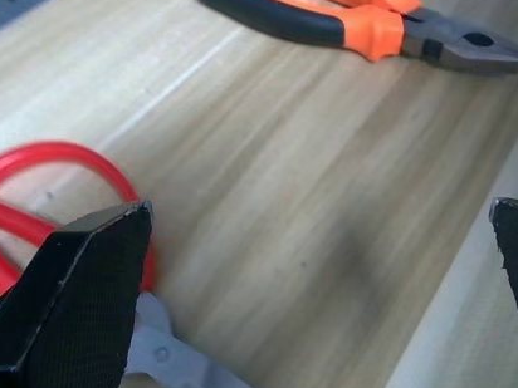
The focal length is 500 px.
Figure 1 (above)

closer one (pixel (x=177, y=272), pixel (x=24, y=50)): pixel (x=177, y=272)
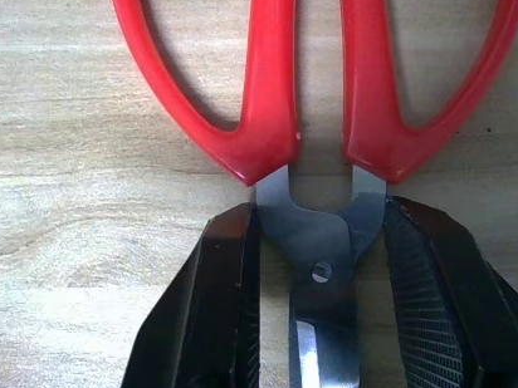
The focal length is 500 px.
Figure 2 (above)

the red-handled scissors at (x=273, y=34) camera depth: 9.7 cm
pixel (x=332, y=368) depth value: 9.5 cm
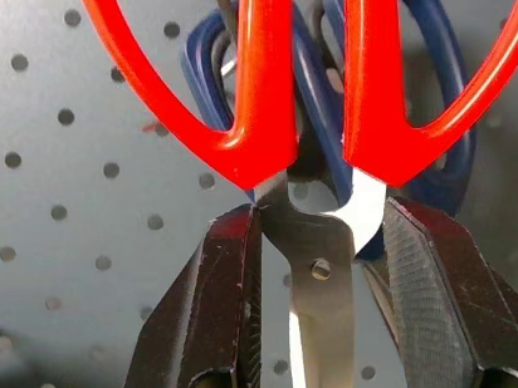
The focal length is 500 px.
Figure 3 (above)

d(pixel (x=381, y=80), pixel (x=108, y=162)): 13.5 cm
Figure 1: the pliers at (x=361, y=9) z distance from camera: 22.4 cm
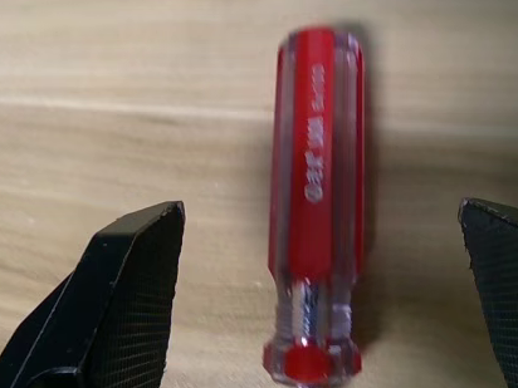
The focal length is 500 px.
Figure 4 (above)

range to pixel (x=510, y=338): 8.2 cm
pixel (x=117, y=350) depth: 6.8 cm
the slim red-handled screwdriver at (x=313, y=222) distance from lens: 12.2 cm
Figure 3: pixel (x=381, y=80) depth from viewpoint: 8.9 cm
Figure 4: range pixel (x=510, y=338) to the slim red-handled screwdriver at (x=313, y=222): 5.2 cm
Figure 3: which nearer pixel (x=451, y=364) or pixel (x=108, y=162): pixel (x=451, y=364)
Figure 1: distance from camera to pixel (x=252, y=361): 16.6 cm
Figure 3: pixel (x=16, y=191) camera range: 19.7 cm
